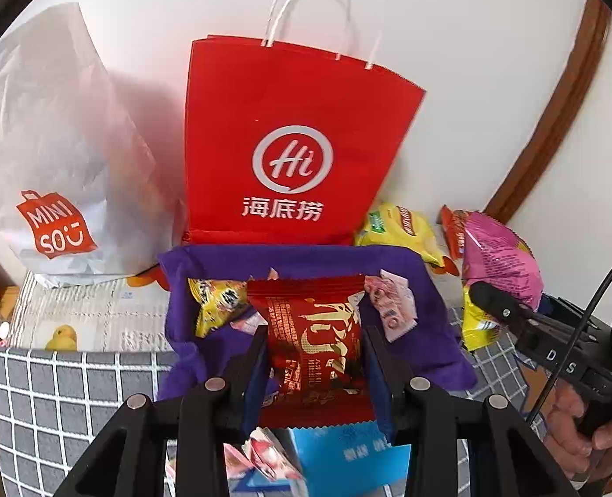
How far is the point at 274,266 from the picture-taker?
1.145ft

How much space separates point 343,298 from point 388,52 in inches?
14.01

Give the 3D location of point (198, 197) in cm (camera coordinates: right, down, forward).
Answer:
(-12.0, -5.8, 28.2)

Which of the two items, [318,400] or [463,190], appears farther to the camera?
[463,190]

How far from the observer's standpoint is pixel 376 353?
0.089 meters

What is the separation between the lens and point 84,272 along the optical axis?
0.250m

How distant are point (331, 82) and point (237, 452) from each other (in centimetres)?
34.3

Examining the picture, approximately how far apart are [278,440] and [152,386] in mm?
138

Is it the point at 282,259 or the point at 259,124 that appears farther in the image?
the point at 282,259

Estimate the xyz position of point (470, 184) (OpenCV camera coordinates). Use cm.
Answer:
(37.1, -15.3, 52.2)

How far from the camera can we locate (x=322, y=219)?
1.116ft

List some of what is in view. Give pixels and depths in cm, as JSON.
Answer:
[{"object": "purple fabric bin", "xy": [405, 267], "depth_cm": 39.3}, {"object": "upright red packet", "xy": [312, 337], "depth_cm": 10.1}]

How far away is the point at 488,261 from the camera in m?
0.156

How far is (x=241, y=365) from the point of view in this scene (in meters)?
0.085

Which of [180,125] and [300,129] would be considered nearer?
[300,129]

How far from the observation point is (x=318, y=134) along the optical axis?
10.04 inches

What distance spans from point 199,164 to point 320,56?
15.6 cm

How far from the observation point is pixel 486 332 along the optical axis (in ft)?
0.502
